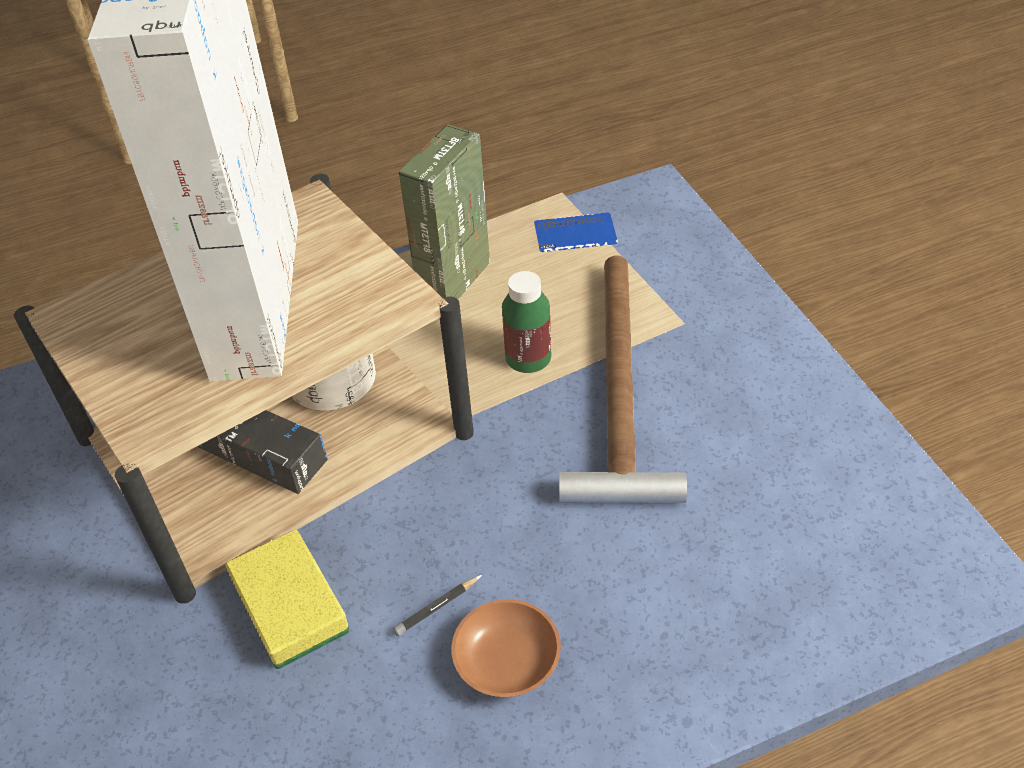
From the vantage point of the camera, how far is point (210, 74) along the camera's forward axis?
734 millimetres

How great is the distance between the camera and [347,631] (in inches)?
36.36

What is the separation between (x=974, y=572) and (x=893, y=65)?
2.06m

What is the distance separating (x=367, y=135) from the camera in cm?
261.4

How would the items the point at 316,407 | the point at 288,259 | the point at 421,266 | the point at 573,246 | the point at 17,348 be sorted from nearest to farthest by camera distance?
the point at 288,259 < the point at 316,407 < the point at 421,266 < the point at 573,246 < the point at 17,348

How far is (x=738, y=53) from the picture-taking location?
109.20 inches

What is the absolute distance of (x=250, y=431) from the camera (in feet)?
3.33

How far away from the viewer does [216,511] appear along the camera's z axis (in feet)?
3.29

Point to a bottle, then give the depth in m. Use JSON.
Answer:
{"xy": [526, 324], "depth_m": 1.064}

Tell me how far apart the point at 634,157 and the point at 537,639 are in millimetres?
1768

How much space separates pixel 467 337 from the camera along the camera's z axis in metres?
1.15

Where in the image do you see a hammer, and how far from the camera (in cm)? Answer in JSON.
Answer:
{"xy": [620, 416], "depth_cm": 103.6}

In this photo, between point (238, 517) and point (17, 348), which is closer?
point (238, 517)

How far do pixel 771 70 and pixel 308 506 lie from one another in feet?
6.81

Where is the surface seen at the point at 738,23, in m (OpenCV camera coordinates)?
(0.571, -0.909, 2.866)

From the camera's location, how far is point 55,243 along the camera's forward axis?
2.40m

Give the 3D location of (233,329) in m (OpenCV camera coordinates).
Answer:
(-0.209, -0.041, 0.854)

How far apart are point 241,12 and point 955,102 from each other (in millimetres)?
2161

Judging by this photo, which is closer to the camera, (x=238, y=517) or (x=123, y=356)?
(x=123, y=356)
